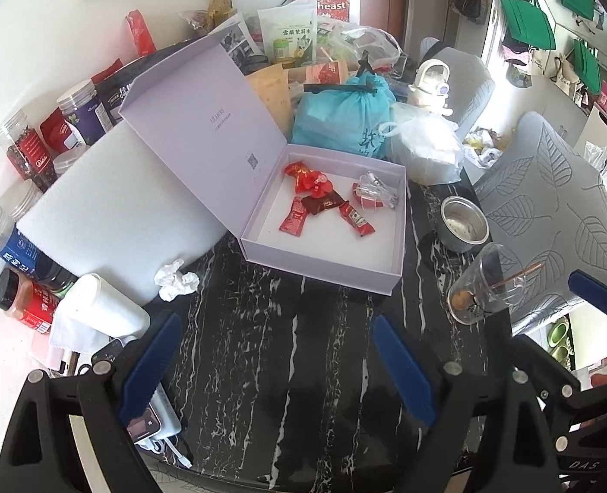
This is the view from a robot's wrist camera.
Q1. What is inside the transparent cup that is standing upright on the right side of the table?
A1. The cup is tilted, not upright; it holds a brown stick.

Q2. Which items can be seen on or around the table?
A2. An open box, wrapped items, jars, bags, a metal bowl, a transparent cup, a crumpled tissue and chairs.

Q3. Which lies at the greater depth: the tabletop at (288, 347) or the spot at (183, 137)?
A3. The tabletop at (288, 347)

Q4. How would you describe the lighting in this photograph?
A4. The scene is brightly lit, with the wall at the left and the area at the upper right appearing very pale.

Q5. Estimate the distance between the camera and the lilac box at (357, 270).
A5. ~0.336m

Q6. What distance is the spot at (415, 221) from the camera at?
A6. ~0.442m

